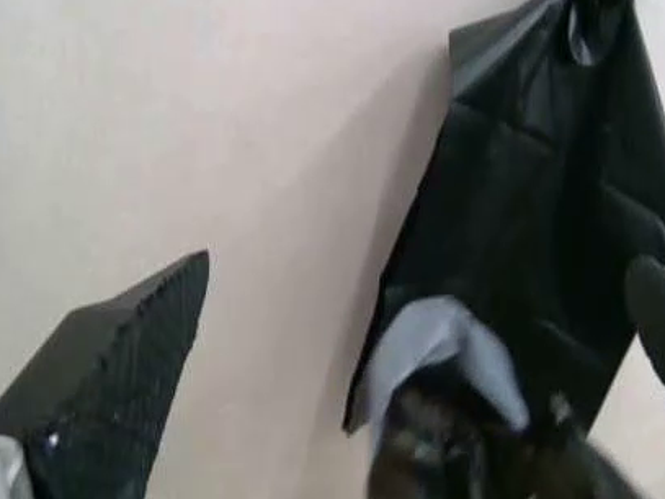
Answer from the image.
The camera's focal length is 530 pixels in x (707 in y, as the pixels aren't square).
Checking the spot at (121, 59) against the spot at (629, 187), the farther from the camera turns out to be the spot at (629, 187).
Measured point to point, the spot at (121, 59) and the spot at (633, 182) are 0.446 metres apart.
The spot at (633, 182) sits 0.474 metres from the camera.
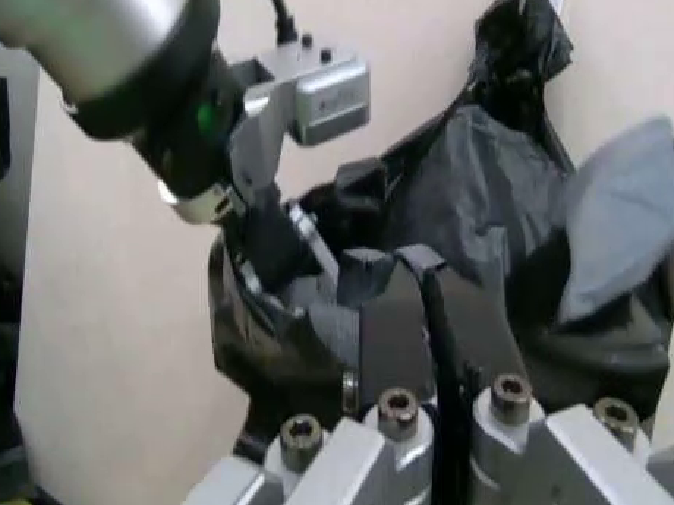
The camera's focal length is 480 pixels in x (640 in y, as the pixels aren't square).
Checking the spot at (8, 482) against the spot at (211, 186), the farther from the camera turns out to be the spot at (8, 482).
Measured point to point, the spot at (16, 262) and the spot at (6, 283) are 0.040 metres apart.
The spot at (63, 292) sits 0.661 metres from the camera.
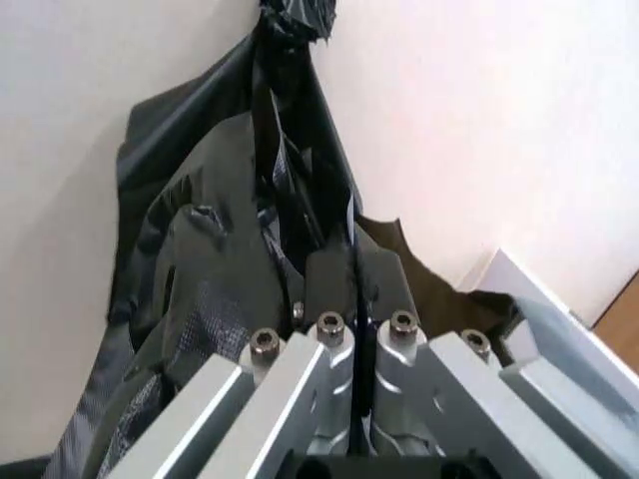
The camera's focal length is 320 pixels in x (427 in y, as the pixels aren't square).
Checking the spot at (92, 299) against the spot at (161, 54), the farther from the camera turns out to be the spot at (92, 299).
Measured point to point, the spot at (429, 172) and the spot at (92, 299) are 0.494 metres apart.
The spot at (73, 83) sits 0.281 metres from the camera.
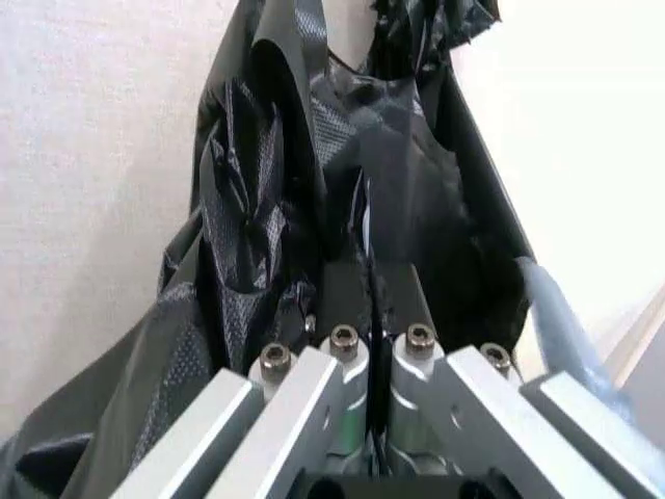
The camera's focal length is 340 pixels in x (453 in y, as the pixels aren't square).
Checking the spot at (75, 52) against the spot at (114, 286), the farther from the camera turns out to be the spot at (114, 286).
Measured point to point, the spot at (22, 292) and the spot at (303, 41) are 0.207 metres apart.
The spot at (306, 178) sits 0.132 metres from the camera.
